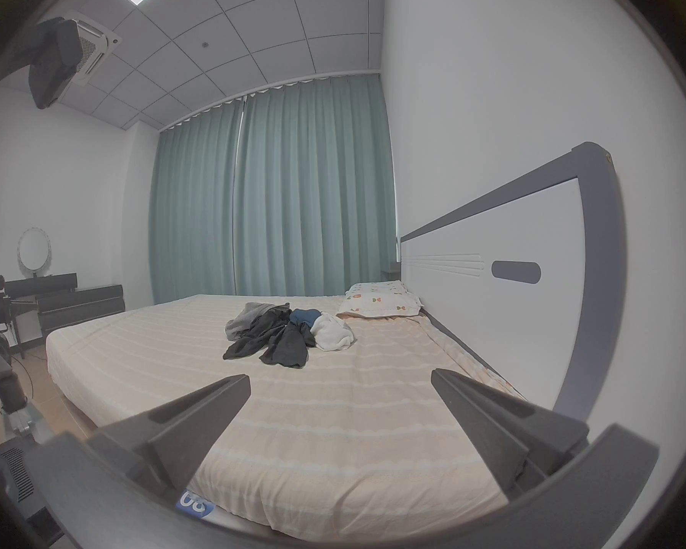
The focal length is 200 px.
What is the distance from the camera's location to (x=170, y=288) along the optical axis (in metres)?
2.096

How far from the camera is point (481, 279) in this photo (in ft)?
1.543

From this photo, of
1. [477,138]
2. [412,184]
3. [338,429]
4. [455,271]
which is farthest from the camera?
[412,184]

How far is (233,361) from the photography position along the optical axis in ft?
1.746

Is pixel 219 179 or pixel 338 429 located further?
pixel 219 179

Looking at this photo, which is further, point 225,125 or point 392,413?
point 225,125

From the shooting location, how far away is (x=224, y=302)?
1.377 metres

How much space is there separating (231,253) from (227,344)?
5.257ft

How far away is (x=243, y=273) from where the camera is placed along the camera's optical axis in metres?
1.981

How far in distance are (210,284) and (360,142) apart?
228.0 cm

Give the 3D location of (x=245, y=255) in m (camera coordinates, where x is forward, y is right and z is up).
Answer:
(1.967, -1.039, 0.200)

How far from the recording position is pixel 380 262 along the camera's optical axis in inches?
76.96

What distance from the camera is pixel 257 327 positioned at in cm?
69.3

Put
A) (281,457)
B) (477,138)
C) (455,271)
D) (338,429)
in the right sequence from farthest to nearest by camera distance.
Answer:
1. (455,271)
2. (477,138)
3. (338,429)
4. (281,457)

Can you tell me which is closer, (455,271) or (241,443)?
(241,443)

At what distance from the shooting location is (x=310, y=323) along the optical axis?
731 mm

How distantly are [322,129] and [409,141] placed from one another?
1176mm

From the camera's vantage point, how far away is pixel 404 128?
46.21 inches

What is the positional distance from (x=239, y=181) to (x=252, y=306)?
5.871 feet

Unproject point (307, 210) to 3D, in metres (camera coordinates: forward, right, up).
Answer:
(1.888, -0.353, 0.634)

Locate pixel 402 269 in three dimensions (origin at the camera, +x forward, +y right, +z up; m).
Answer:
(1.464, 0.454, 0.039)

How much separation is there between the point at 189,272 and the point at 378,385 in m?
2.559

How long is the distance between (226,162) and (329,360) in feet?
8.035
